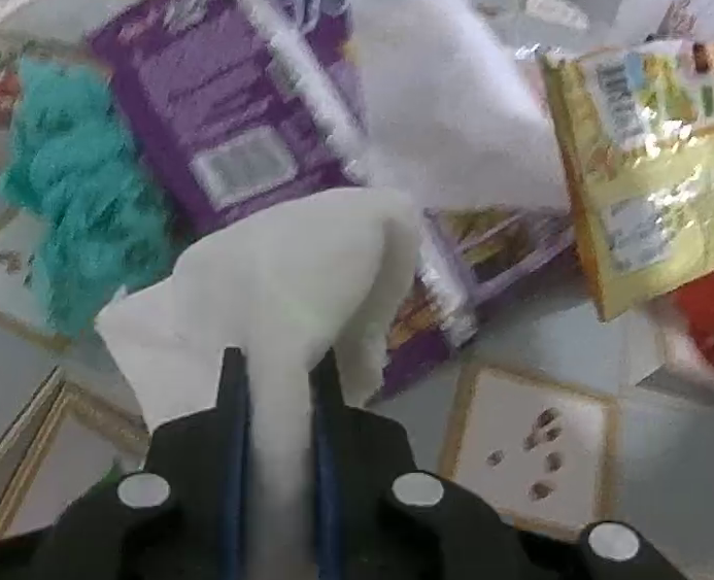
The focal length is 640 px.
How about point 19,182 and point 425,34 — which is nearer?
point 19,182

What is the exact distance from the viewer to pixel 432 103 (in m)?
0.259

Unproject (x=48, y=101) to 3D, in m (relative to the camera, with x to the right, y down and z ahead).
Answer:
(-0.124, -0.075, 0.225)

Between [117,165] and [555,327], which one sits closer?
[117,165]

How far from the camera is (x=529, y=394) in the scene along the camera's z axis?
0.792 ft

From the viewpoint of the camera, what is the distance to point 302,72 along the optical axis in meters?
0.245

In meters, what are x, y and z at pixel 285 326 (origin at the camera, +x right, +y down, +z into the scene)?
(-0.013, 0.007, 0.116)

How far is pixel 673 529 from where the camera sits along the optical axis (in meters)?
0.207

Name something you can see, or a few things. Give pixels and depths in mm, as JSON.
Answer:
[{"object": "purple packet", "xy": [204, 103], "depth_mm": 235}, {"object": "teal scrunched scrap", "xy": [80, 185], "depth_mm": 226}, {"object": "crumpled white tissue", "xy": [268, 268], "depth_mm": 123}, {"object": "wrapper", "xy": [649, 165], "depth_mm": 192}]

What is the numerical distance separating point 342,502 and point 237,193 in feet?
0.552

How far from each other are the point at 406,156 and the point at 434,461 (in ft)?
0.392

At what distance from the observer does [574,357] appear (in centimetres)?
25.5

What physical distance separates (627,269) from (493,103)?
0.343 feet

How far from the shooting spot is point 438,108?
0.852 feet

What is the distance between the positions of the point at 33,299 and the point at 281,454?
0.579ft

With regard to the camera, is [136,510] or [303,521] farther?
[303,521]

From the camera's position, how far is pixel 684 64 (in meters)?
0.187

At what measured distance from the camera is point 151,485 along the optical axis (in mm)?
77
